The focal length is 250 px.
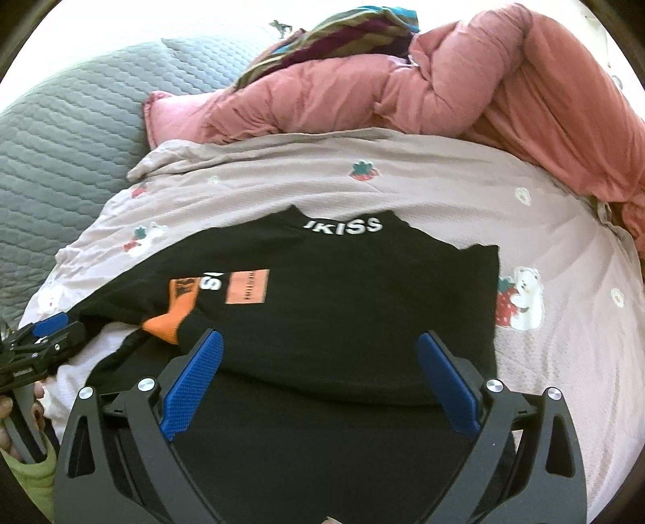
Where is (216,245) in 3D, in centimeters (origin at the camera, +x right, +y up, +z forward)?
(-13.7, 2.6, 30.4)

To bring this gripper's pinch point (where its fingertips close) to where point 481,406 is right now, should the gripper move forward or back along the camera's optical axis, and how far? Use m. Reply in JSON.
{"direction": "back", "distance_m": 0.070}

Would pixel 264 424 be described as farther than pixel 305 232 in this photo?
No

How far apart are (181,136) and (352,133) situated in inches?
19.98

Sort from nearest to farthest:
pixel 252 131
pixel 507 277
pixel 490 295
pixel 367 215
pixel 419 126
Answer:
pixel 490 295 < pixel 507 277 < pixel 367 215 < pixel 419 126 < pixel 252 131

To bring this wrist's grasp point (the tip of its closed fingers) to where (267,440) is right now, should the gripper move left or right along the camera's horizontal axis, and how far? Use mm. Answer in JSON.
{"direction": "left", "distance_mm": 38}

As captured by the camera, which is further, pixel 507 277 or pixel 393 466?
pixel 507 277

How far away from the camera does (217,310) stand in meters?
0.23

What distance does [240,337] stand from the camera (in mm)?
203

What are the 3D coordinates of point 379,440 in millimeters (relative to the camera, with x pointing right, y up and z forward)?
(42, -123, 139)

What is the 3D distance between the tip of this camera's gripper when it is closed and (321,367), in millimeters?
62

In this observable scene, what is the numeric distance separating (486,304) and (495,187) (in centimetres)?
25.3

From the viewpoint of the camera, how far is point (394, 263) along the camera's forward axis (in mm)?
251

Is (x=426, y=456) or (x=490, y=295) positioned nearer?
(x=426, y=456)

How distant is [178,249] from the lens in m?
0.31

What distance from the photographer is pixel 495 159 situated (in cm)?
34.6

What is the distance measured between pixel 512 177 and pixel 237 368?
1.630 feet

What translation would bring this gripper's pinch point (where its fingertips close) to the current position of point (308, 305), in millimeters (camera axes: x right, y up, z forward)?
(-12, -1, 99)

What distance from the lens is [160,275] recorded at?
0.27 m

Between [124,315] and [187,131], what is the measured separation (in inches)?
23.72

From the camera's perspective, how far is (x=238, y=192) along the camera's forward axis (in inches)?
15.48

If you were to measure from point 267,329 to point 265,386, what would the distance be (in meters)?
0.05

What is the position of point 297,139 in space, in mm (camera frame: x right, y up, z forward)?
(-50, 266, 474)

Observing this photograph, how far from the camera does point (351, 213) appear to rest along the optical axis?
31.8cm

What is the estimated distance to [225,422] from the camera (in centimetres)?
14.9

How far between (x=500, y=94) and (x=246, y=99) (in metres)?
0.55

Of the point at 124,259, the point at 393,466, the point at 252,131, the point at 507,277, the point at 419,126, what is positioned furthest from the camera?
the point at 252,131
